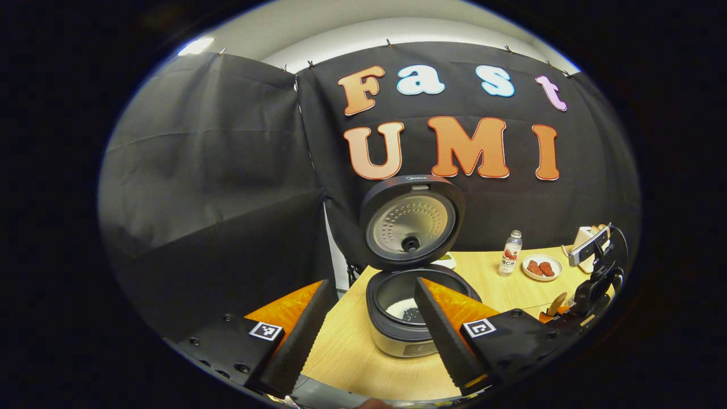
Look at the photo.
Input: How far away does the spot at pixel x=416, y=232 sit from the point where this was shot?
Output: 0.41 meters
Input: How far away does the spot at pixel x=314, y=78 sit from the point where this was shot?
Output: 0.88 meters
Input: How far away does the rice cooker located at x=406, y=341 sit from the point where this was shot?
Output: 0.21 meters
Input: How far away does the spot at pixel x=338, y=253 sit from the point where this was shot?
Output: 1.19 meters
